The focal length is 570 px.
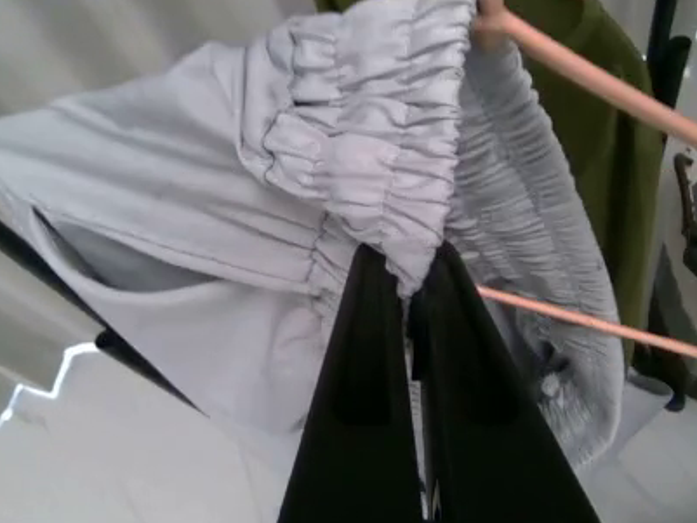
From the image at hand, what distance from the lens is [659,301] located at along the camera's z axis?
41.24 inches

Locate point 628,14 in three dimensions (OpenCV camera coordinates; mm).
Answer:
(701, -617, 1389)

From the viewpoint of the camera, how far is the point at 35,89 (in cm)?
102.8

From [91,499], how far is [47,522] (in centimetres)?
12.2

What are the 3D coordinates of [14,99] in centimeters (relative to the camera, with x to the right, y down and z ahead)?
(-61.0, -29.6, 102.9)

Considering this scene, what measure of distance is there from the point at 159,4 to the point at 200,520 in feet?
3.520

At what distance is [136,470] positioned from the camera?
54.19 inches

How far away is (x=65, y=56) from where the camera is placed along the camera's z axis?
1.003 m

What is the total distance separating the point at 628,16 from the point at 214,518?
1.561 m

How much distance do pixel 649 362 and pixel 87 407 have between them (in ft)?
4.556

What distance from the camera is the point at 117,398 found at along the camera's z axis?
1.508 metres

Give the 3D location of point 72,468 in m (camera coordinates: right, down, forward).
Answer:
(-0.703, 0.529, 1.428)

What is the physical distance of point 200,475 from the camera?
132.0 cm

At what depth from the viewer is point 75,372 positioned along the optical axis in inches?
62.83

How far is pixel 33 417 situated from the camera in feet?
5.081

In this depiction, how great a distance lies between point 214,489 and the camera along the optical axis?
4.238 feet

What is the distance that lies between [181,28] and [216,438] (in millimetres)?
919

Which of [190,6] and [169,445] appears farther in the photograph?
[169,445]

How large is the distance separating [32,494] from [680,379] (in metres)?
1.533
